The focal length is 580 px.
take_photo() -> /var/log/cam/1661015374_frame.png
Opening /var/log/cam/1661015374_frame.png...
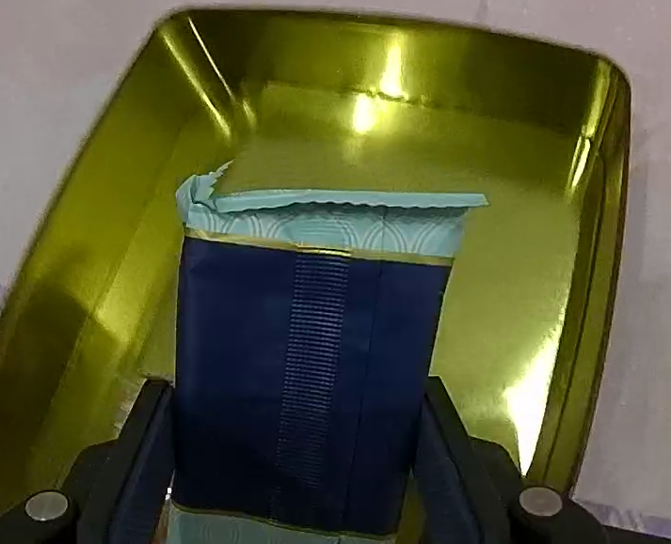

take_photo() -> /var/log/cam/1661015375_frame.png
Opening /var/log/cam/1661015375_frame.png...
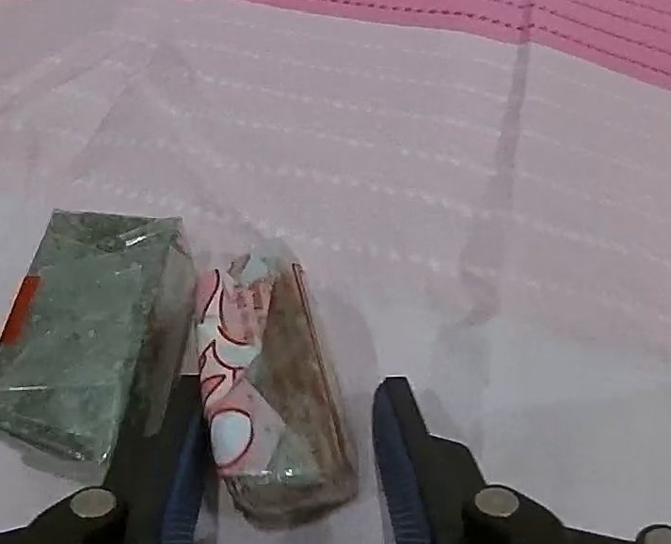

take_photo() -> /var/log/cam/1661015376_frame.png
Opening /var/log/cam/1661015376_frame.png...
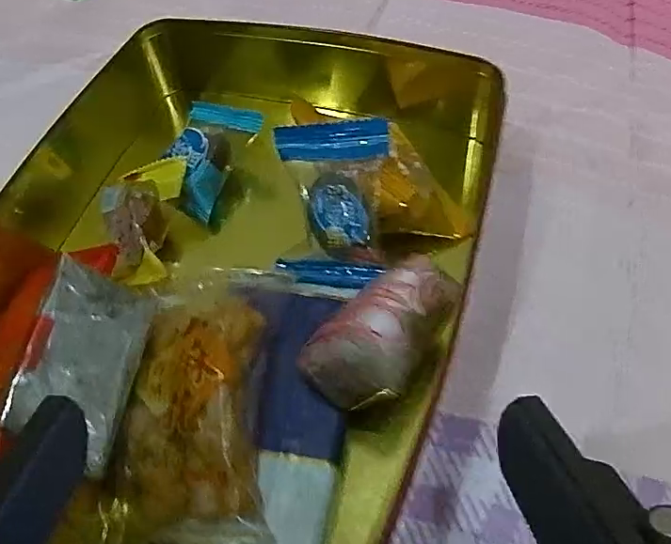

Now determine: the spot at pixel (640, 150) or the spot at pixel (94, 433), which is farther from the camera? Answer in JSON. {"answer": "spot at pixel (640, 150)"}
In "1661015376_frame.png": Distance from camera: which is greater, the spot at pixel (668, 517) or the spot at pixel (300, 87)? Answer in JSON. {"answer": "spot at pixel (300, 87)"}
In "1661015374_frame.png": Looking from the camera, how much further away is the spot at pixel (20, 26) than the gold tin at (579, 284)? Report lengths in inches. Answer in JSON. {"answer_in": 4.9}
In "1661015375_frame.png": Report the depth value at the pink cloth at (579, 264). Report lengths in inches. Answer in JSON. {"answer_in": 6.6}
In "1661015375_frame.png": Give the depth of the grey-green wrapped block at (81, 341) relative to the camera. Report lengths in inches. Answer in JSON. {"answer_in": 4.3}
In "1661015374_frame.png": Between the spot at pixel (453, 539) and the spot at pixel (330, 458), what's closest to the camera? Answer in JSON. {"answer": "spot at pixel (453, 539)"}
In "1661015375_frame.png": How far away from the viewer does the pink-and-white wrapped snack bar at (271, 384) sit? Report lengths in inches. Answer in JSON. {"answer_in": 4.3}
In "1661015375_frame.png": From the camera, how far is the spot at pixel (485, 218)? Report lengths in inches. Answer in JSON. {"answer_in": 6.8}
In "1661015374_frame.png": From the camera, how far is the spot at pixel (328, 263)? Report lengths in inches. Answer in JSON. {"answer_in": 4.3}
